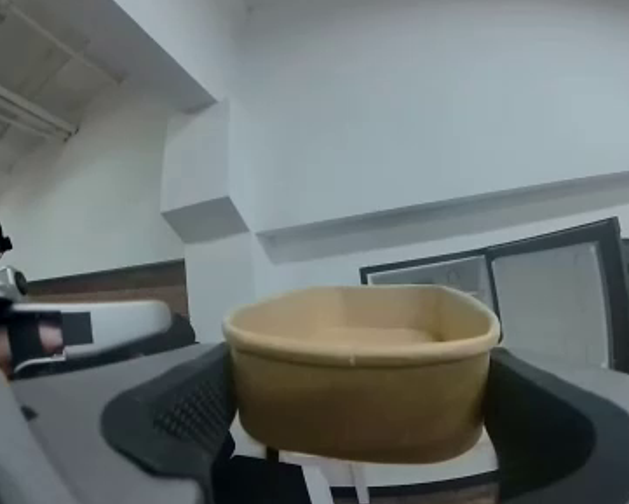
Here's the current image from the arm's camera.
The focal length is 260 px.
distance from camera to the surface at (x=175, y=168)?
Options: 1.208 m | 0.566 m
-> 1.208 m
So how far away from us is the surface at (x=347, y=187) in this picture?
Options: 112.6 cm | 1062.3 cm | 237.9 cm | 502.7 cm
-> 112.6 cm
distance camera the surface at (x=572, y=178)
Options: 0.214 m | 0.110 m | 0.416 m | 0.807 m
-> 0.807 m
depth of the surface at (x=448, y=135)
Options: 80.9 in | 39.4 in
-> 39.4 in
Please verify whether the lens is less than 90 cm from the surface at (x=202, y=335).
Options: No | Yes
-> No
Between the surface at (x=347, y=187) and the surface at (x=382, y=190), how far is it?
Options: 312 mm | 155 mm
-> 155 mm
